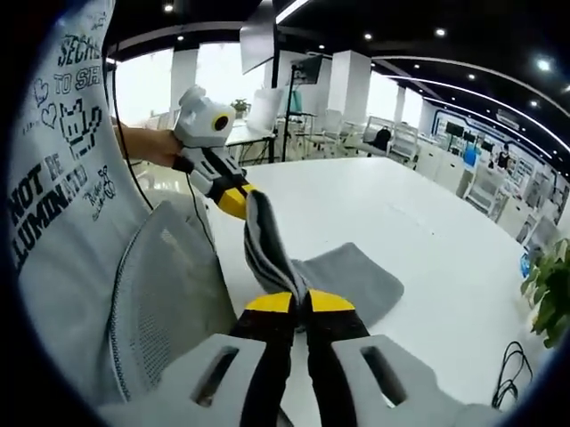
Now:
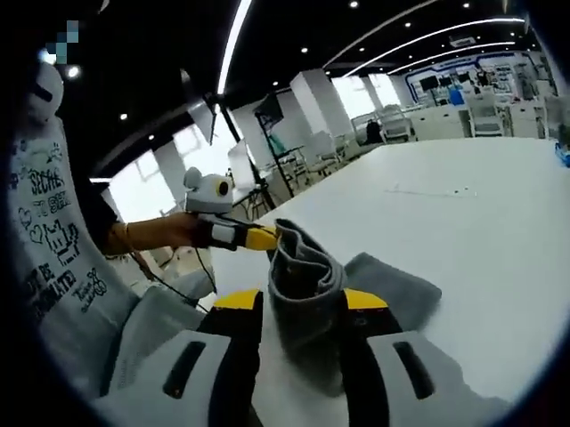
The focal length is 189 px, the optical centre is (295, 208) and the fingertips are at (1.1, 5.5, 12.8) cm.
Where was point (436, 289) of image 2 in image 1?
[401, 285]
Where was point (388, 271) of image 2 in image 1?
[367, 262]
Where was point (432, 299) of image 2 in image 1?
[397, 292]
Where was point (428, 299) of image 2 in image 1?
[394, 291]
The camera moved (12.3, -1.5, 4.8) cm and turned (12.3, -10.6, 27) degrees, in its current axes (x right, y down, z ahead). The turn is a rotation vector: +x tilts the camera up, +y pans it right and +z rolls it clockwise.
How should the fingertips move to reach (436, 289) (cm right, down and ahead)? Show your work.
Match in image 1: (401, 285)
Lens distortion: noticeable, but triangulation still works here
With the camera's turn undone = (401, 285) rotated by (-12.3, 10.6, -27) degrees = (508, 269)
Disparity in x = 508 − 436 = 72 px
Pixels from centre = 508 − 295 = 213 px
Depth = (focal length × move right − pixels from centre × move ahead) / disparity = (189 × 12.3 − 213 × 4.8) / 72 = (2324.7 − 1022.4) / 72 = 1302.3 / 72 = 18.1 cm
Right of the camera ≈ 18.9 cm
Down from the camera ≈ 10.9 cm
Offset = (right, down, depth) − fingertips = (18.9, 10.9, 18.1) − (1.1, 5.5, 12.8) = (17.8, 5.4, 5.3) cm
Between the fingers? no
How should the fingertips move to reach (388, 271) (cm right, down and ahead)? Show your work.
Match in image 1: (367, 262)
Lens distortion: noticeable, but triangulation still works here
With the camera's turn undone = (367, 262) rotated by (-12.3, 10.6, -27) degrees = (448, 260)
Disparity in x = 448 − 388 = 60 px
Pixels from centre = 448 − 295 = 153 px
Depth = (focal length × move right − pixels from centre × move ahead) / disparity = (189 × 12.3 − 153 × 4.8) / 60 = (2324.7 − 734.4) / 60 = 1590.3 / 60 = 26.5 cm
Right of the camera ≈ 15.1 cm
Down from the camera ≈ 10.3 cm
Offset = (right, down, depth) − fingertips = (15.1, 10.3, 26.5) − (1.1, 5.5, 12.8) = (14.0, 4.8, 13.7) cm
Between the fingers? no
